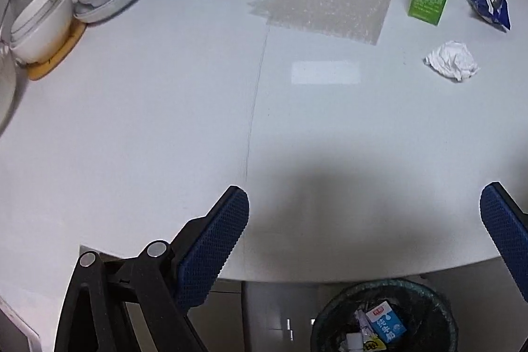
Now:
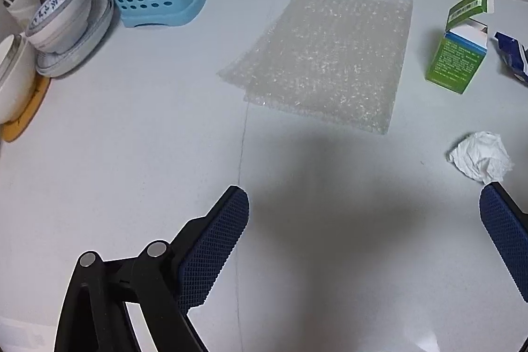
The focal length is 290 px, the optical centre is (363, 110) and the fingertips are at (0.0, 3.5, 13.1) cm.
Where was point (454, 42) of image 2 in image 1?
out of view
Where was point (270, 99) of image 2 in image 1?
[286, 23]
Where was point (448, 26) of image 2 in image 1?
out of view
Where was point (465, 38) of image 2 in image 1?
out of view
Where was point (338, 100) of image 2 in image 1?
[339, 23]
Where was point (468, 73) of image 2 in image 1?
[439, 6]
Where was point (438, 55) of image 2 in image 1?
out of view
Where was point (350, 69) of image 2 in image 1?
[348, 6]
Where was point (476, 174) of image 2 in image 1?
[448, 71]
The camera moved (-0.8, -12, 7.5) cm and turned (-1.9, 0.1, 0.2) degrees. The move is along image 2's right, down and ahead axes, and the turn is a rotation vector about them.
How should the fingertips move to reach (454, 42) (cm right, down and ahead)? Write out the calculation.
In image 1: out of view, so can't triangulate
Estimated depth ≈ 27.7 cm
Right of the camera ≈ 9.2 cm
Down from the camera ≈ -6.9 cm
From the fingertips = (right, down, depth) - fingertips = (9.2, -6.9, 27.7) - (0.0, 3.5, 13.1) = (9.2, -10.4, 14.6) cm
If I closed now, would that point be between the fingertips? no
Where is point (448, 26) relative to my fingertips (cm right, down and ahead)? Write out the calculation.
In image 1: out of view, so can't triangulate
Estimated depth ≈ 27.8 cm
Right of the camera ≈ 8.7 cm
Down from the camera ≈ -8.6 cm
From the fingertips = (right, down, depth) - fingertips = (8.7, -8.6, 27.8) - (0.0, 3.5, 13.1) = (8.7, -12.1, 14.7) cm
If I closed now, would that point be between the fingertips? no
